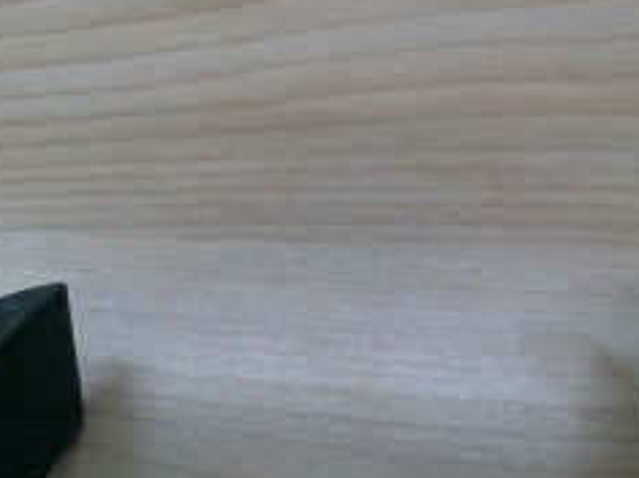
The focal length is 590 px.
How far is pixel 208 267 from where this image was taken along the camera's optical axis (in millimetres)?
109

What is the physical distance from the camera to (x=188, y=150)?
12.2 cm

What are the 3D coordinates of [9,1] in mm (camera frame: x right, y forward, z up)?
(-74, 144, 57)

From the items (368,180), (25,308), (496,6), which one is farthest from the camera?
(496,6)

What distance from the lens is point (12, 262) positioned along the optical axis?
0.11 meters

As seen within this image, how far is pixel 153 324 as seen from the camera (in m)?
0.10

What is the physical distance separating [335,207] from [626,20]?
0.09 metres

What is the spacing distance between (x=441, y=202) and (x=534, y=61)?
4.5 cm

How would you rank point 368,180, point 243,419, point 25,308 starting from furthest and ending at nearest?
1. point 368,180
2. point 243,419
3. point 25,308

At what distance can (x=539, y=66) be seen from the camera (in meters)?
0.13

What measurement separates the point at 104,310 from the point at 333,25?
0.08m

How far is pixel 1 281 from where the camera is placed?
10.8 centimetres

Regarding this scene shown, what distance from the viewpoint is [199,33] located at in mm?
138

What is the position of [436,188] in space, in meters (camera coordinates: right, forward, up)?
(0.023, 0.117, 0.010)

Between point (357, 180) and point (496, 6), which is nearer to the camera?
point (357, 180)

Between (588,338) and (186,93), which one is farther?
(186,93)

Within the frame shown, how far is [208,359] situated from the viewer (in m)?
0.10

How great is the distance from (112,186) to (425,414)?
0.07 metres

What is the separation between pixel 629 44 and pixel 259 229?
0.10m

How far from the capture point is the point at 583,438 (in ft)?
0.31

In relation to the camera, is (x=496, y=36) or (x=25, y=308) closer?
(x=25, y=308)

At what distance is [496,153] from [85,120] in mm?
86

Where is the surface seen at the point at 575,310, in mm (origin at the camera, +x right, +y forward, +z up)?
(45, 105, -13)
